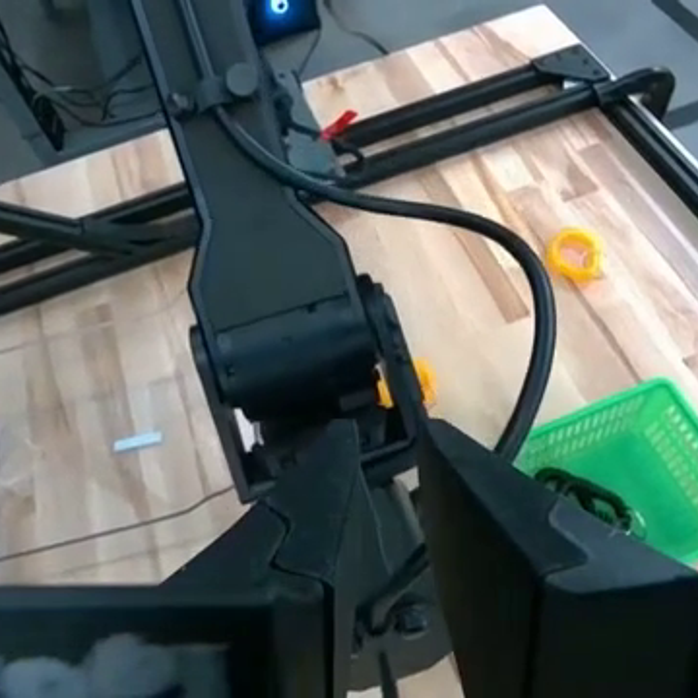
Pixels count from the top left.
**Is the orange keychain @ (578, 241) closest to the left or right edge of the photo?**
right

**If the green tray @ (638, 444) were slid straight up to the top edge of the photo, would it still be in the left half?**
no

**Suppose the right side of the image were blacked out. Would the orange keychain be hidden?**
yes

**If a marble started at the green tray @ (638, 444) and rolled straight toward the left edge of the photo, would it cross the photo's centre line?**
yes

